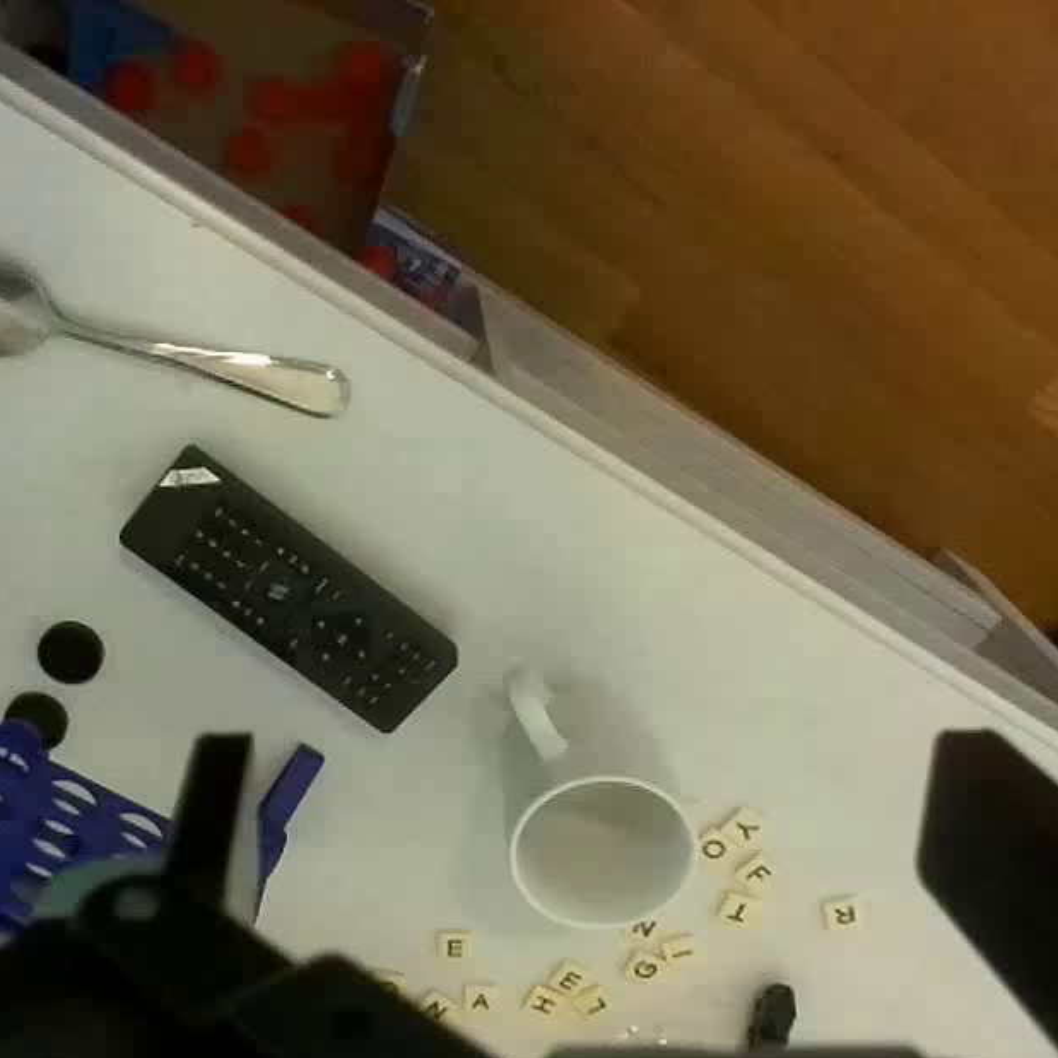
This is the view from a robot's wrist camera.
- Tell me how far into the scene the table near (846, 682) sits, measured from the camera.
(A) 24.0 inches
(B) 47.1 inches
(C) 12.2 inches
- (A) 24.0 inches
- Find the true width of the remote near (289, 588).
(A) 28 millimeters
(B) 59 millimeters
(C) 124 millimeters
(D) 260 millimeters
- (B) 59 millimeters
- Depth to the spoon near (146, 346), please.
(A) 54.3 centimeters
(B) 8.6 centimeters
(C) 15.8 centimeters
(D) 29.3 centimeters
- (A) 54.3 centimeters
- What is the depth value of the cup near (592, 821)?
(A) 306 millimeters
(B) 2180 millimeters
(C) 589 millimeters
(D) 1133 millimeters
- (C) 589 millimeters
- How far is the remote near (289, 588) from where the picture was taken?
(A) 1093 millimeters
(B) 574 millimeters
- (B) 574 millimeters
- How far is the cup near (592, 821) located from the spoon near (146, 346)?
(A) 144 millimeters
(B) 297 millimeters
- (B) 297 millimeters
